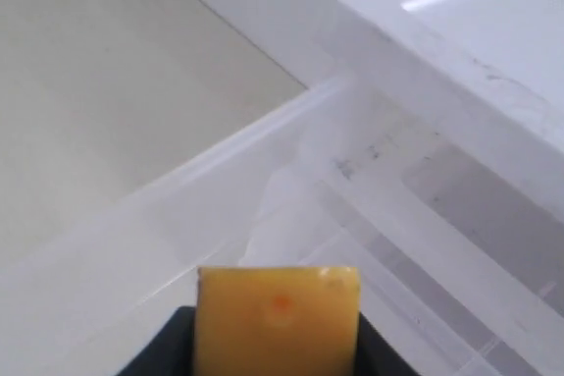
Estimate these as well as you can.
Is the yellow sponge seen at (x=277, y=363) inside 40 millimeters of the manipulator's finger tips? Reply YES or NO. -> YES
